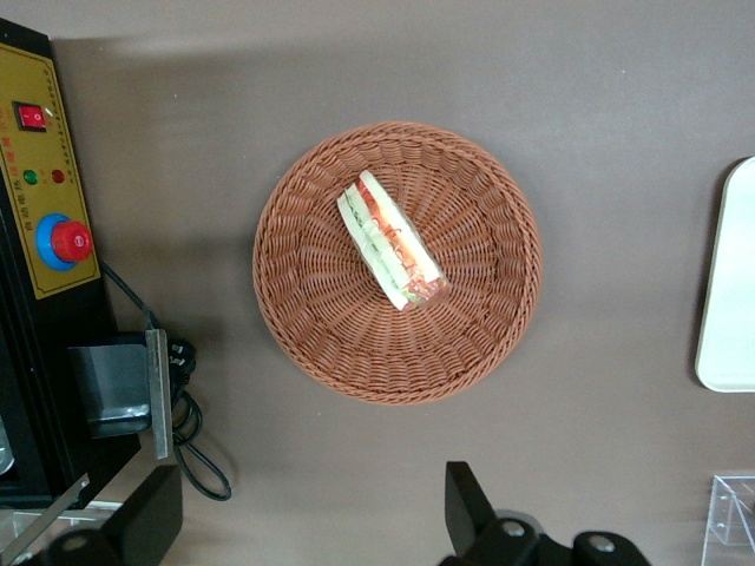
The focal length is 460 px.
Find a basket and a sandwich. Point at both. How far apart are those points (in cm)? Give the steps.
Basket: at (308, 320), depth ≈ 52.0 cm
Sandwich: at (392, 242), depth ≈ 41.1 cm
Offset in the image plane ≈ 12.0 cm
Depth offset = 52.0 - 41.1 = 10.9 cm
Straight-line distance = √(offset in the image plane² + depth offset²) = √(12.0² + 10.9²) = 16.2 cm
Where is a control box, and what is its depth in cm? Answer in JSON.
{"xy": [41, 177], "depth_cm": 44.7}
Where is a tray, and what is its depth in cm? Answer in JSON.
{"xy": [731, 284], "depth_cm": 49.7}
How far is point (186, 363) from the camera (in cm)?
53.7
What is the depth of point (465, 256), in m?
0.496
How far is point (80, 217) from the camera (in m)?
0.496
